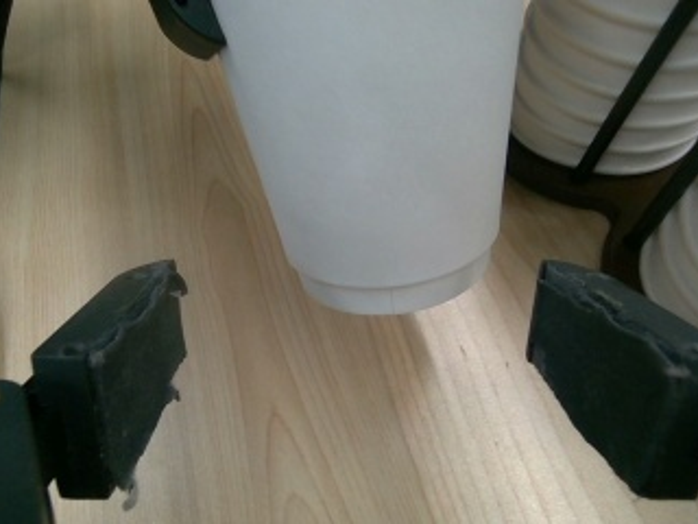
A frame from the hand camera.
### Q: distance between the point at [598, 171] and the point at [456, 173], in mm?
Somewhere around 127 mm.

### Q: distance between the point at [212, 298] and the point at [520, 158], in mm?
Somewhere around 158 mm.

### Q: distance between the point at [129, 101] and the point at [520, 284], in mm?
Somewhere around 248 mm.

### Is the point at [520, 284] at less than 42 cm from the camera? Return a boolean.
true

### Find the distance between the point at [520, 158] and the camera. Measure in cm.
Depth: 22.9 cm.

